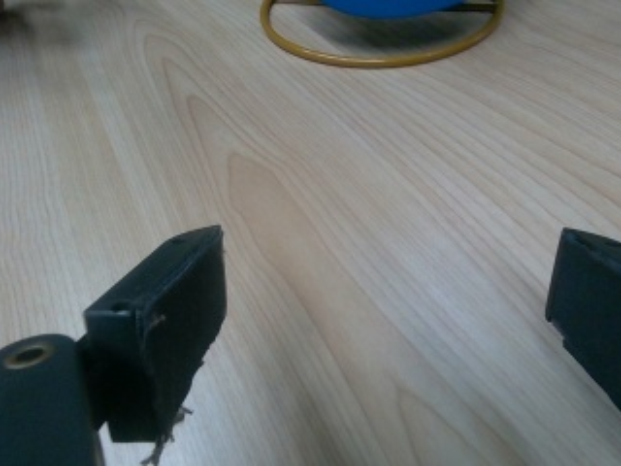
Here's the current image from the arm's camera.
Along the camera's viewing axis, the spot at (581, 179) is sixteen centimetres out.
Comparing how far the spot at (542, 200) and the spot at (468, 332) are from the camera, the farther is the spot at (542, 200).
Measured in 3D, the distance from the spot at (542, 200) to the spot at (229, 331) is thirteen centimetres.
